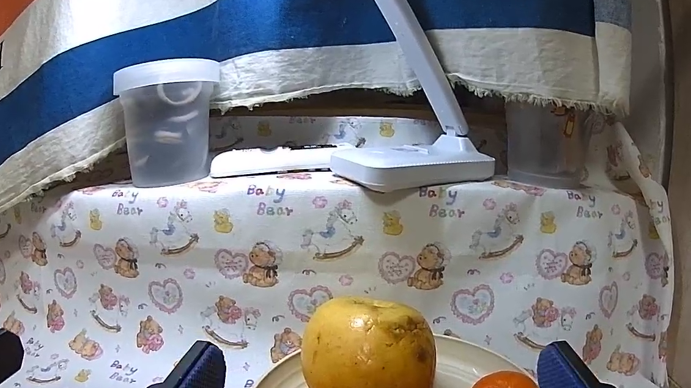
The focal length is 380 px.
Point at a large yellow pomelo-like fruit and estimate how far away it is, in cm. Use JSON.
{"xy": [367, 360], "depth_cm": 19.8}
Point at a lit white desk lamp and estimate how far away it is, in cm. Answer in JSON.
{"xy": [413, 164], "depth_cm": 27.2}
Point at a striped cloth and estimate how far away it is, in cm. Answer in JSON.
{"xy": [260, 4], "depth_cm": 26.5}
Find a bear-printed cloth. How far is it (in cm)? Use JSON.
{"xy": [149, 262], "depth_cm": 27.8}
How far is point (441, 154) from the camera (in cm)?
31.1
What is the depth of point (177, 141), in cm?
27.9
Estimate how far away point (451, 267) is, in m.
0.297
